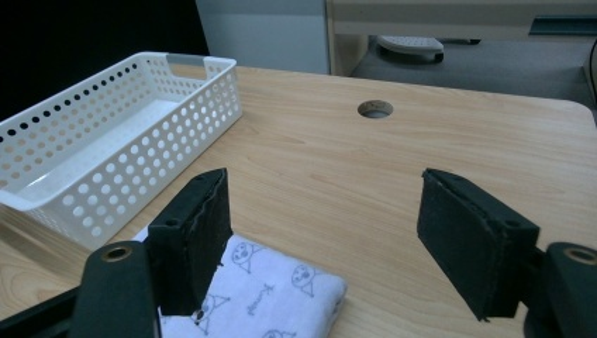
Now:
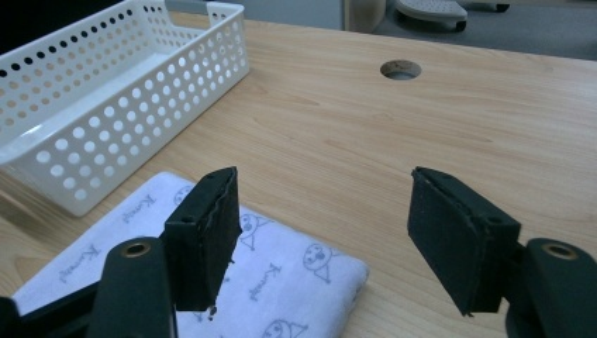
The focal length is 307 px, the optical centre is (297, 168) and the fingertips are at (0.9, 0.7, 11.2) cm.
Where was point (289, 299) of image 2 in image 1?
[280, 312]
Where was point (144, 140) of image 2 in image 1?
[151, 180]
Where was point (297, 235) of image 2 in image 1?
[286, 259]
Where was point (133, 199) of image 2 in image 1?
[142, 233]
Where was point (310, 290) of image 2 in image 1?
[298, 304]
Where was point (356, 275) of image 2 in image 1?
[335, 289]
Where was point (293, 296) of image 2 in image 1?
[284, 309]
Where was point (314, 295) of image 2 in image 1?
[301, 307]
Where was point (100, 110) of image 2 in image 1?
[115, 157]
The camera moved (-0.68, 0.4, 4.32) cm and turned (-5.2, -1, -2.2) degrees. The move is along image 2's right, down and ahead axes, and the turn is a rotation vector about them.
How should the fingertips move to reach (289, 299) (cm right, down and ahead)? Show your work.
Same point in image 1: (280, 312)
Lens distortion: small
Without the rotation = (280, 312) rotated by (5.2, 1, 2.2) degrees = (281, 279)
Disparity in y = 279 - 299 = -20 px
Pixels from centre = 279 - 168 = 111 px
Depth = (focal length * move down - pixels from centre * move ahead) / disparity = (307 * 0.4 - 111 * 4.32) / (-20) = (122.8 - 479.52) / (-20) = -356.72 / (-20) = 17.8 cm
Right of the camera = (x - centre x) * depth / focal length = (289 - 297) * 17.8 / 307 = -0.5 cm
Down from the camera = (y - centre y) * depth / focal length = (299 - 168) * 17.8 / 307 = 7.6 cm
From the fingertips = (right, down, depth) - fingertips = (-0.5, 7.6, 17.8) - (0.9, 0.7, 11.2) = (-1.4, 6.9, 6.6) cm
Is that point where the fingertips would close? no
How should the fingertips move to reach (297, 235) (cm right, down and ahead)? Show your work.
Same point in image 1: (286, 259)
Lens distortion: small
Without the rotation = (286, 259) rotated by (5.2, 1, 2.2) degrees = (289, 229)
Disparity in x = 289 - 297 = -8 px, too small to triangulate
Estimated depth ≈ 20.6 cm
Right of the camera = (x - centre x) * depth / focal length = (297 - 297) * 20.6 / 307 = 0.0 cm
Down from the camera = (y - centre y) * depth / focal length = (235 - 168) * 20.6 / 307 = 4.5 cm
From the fingertips = (right, down, depth) - fingertips = (0.0, 4.5, 20.6) - (0.9, 0.7, 11.2) = (-0.9, 3.8, 9.4) cm
Is that point where the fingertips would close? no
